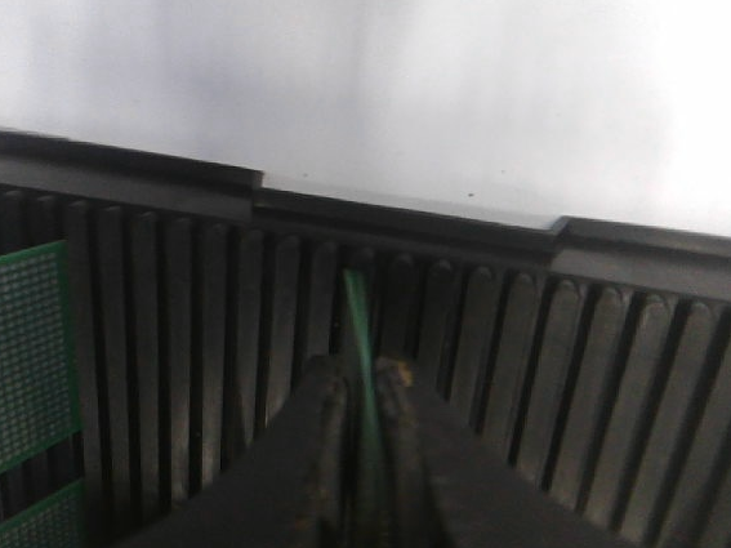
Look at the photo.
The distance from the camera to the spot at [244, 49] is 7.0 inches.
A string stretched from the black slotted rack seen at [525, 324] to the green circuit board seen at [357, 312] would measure 1.5 inches.
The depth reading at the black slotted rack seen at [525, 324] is 5.8 inches.
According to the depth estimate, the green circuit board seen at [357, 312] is 5.8 inches from the camera.
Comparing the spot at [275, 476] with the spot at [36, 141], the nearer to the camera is the spot at [275, 476].
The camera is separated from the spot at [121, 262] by 6.4 inches.
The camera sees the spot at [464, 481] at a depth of 2.8 inches.
